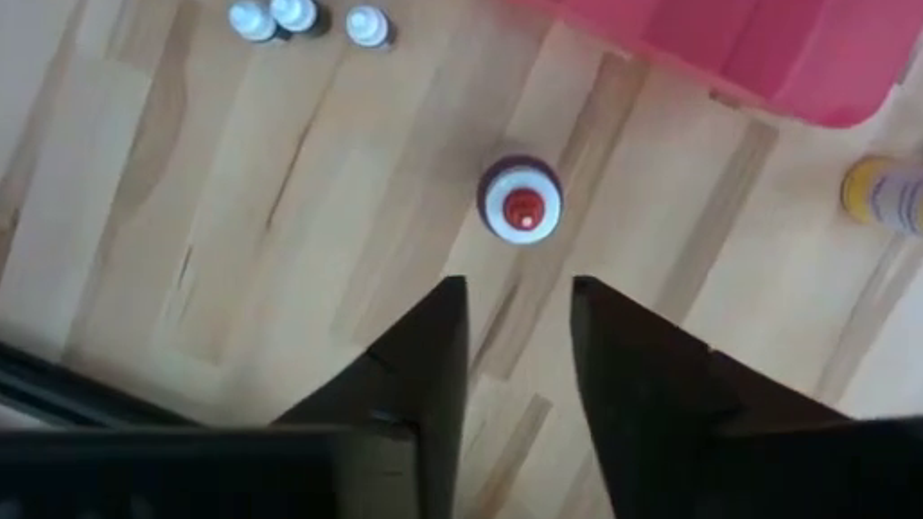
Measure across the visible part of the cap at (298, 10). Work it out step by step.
True span ≈ 2.1 cm
Edges: (270, 10), (316, 10)
Span in the image = 316 - 270 = 46 px
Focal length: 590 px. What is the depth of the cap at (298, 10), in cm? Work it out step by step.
Distance = focal length × true span / span in the image = 590 × 2.1 / 46 = 26.9 cm
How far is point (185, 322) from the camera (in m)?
0.324
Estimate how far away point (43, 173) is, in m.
0.311
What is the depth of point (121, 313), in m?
0.324
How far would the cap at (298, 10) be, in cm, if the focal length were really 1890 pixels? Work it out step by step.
Distance = focal length × true span / span in the image = 1890 × 2.1 / 46 = 86.3 cm
